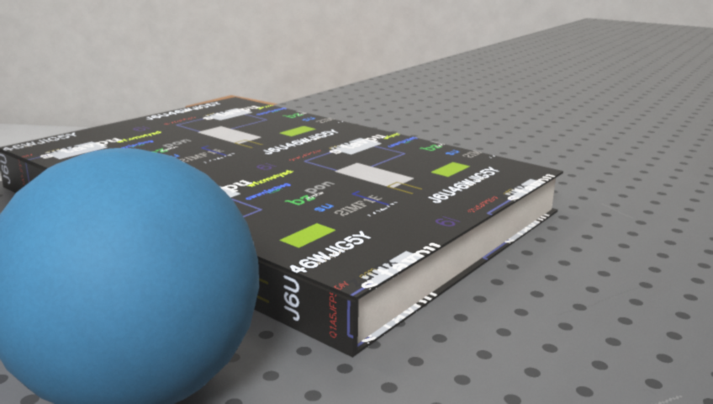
The book at pixel (332, 206) to the ball at pixel (123, 279), how far? [m] Number only. 0.105
I want to know how far the book at pixel (332, 206) is from the camera. [m] Number only. 0.217
I want to know how far point (701, 213) is from point (62, 184). [m] Number only. 0.235
camera to point (62, 184) longer than camera to point (244, 103)? no
The ball at pixel (123, 279) is how far from the camera? [m] Number only. 0.118
